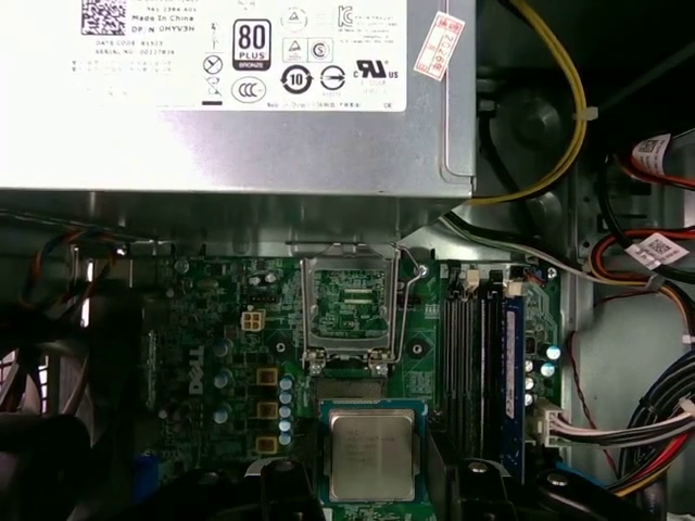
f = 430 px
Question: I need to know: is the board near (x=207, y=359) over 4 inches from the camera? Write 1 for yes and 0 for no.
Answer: 1

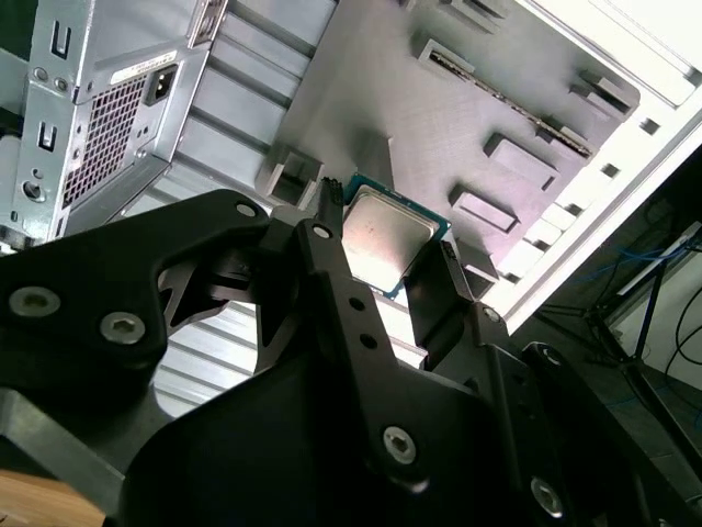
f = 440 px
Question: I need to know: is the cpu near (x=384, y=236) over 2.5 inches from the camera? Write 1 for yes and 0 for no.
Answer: 1

